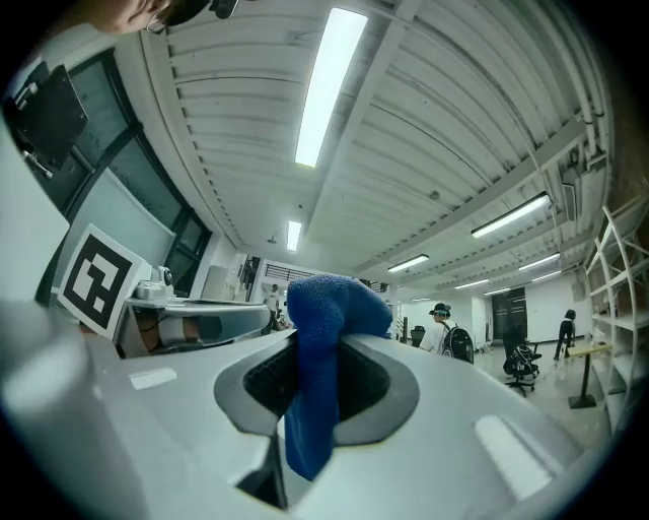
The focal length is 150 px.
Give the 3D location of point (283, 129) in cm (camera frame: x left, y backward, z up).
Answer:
(37.7, -117.9, 118.0)

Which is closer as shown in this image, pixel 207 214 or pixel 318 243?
pixel 207 214

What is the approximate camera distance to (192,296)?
92.80 inches

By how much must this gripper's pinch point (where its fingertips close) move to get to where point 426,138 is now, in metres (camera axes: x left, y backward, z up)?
(-0.952, -0.932, 1.116)

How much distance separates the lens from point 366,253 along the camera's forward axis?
3544 mm

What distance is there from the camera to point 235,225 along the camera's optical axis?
3.088 metres

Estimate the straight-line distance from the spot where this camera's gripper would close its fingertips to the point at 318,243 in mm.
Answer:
3301

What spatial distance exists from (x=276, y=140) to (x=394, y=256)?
9.396ft

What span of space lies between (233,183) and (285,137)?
1130mm

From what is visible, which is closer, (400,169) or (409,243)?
(400,169)

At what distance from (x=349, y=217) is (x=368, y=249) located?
1.193 m

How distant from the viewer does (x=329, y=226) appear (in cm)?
271.0

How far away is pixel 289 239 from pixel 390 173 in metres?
1.827

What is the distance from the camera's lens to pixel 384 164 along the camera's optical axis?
4.617ft

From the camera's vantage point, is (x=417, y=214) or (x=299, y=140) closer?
(x=299, y=140)

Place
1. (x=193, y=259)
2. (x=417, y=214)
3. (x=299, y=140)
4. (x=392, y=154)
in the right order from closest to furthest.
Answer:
(x=299, y=140) < (x=392, y=154) < (x=417, y=214) < (x=193, y=259)

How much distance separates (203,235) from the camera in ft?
8.968

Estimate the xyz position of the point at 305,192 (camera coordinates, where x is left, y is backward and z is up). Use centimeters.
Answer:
(23.8, -196.8, 83.8)

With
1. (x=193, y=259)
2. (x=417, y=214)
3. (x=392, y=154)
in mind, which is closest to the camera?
(x=392, y=154)

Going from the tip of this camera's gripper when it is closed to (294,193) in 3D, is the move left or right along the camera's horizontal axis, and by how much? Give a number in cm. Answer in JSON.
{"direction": "left", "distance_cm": 39.3}

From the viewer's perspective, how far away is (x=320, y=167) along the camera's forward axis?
1.564 m

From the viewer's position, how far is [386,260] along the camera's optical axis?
3.235 metres

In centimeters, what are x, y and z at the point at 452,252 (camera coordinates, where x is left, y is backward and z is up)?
(-281.7, -273.9, 4.7)

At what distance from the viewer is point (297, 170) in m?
1.637

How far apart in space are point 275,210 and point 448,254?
3.705 m

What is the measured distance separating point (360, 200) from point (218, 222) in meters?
2.623

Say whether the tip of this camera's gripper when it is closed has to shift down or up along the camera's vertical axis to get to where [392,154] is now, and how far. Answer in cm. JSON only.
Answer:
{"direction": "up", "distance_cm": 104.9}
